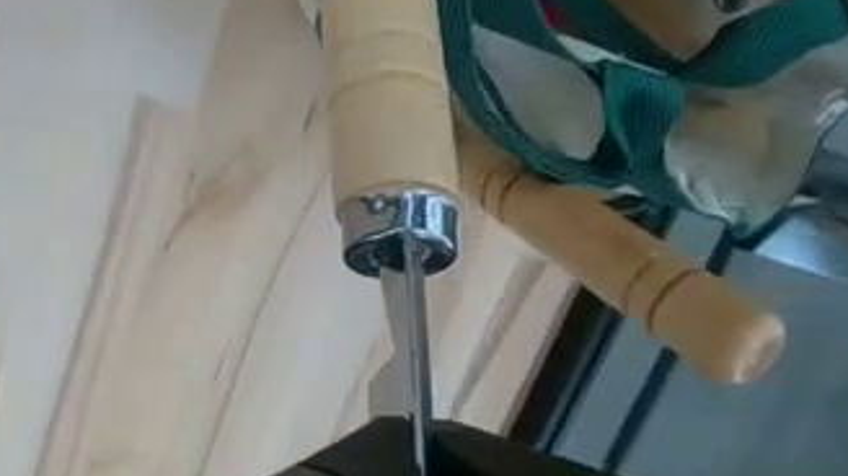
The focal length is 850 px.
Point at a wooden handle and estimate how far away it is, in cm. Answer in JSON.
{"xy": [727, 335], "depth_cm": 15.5}
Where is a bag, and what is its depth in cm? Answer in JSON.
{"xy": [704, 109], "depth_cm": 18.7}
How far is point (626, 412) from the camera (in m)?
2.07
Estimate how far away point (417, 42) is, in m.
0.12
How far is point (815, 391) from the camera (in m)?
2.50
